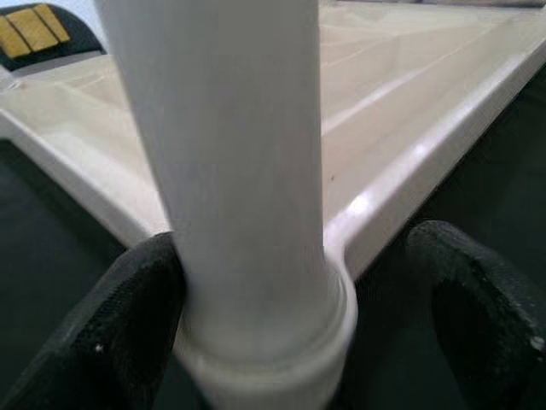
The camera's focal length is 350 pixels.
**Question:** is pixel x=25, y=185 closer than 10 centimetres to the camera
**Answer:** No.

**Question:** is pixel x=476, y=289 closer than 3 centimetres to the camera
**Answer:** No.

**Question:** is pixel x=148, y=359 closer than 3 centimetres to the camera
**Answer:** No.

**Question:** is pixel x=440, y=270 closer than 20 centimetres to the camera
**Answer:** Yes.

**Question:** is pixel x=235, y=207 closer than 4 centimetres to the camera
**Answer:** No.

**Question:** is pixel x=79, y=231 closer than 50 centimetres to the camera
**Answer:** Yes.

